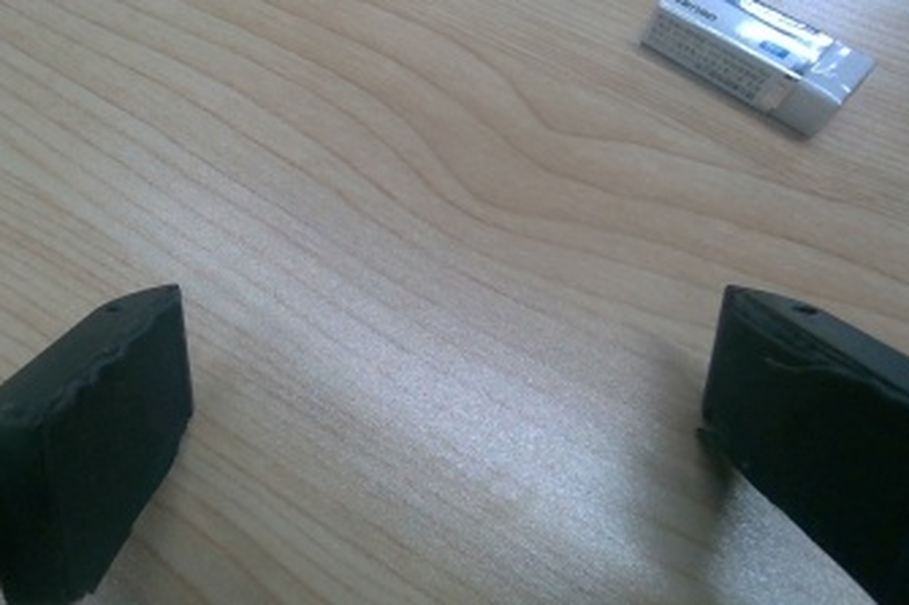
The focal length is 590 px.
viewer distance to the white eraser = 12.3 cm
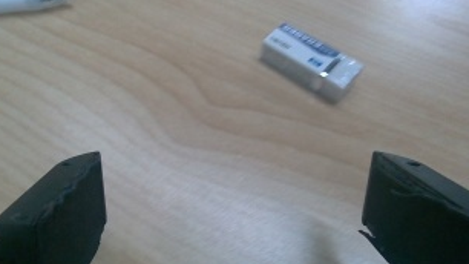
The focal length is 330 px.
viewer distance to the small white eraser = 14.7 cm
